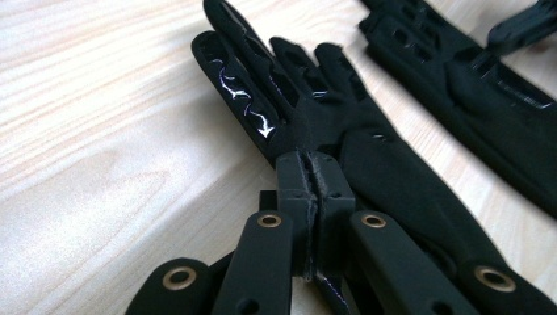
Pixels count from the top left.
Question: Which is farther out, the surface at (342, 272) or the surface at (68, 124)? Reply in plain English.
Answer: The surface at (68, 124), by depth.

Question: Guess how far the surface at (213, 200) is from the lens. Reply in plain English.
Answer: Somewhere near 5.0 inches.

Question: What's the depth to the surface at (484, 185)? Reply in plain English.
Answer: Somewhere near 6.9 inches.

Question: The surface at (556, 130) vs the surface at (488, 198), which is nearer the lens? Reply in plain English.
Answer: It's the surface at (488, 198).

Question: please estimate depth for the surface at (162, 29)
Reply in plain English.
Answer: About 6.2 inches from the camera.

